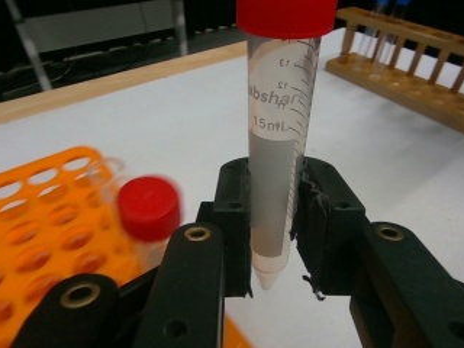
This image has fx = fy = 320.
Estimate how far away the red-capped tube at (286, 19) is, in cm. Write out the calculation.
True size ≈ 1.9 cm
Edge pixels: (237, 19), (332, 19)
Size in the image = 332 - 237 = 95 px
Distance = focal length × true size / size in the image = 320 × 1.9 / 95 = 6.4 cm
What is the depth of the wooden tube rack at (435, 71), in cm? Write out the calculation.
True size ≈ 9.5 cm
Edge pixels: (424, 115), (446, 31)
Size in the image = √((446 - 424)² + (115 - 31)²) = 87 px
Distance = focal length × true size / size in the image = 320 × 9.5 / 87 = 34.9 cm
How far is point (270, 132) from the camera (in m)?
0.078
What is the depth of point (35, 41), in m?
1.420
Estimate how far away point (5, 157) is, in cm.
30.1
